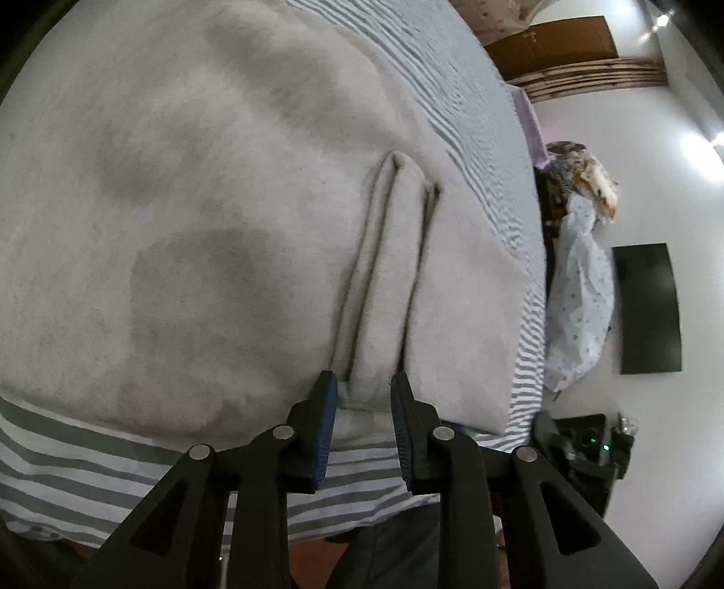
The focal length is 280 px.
- Is it more than 100 cm from the camera to the spot at <481, 81>? Write 1 for yes and 0 for no.
- 0
- What depth does the camera see the spot at <252, 457> at? A rough figure will do.
- 6 cm
- Quick one: the spot at <263, 407> or the spot at <593, 379>, which is farther out from the camera?
- the spot at <593, 379>
- Does the spot at <548, 259> lie beyond 400 cm of the camera? Write 1 for yes and 0 for no.
- 0
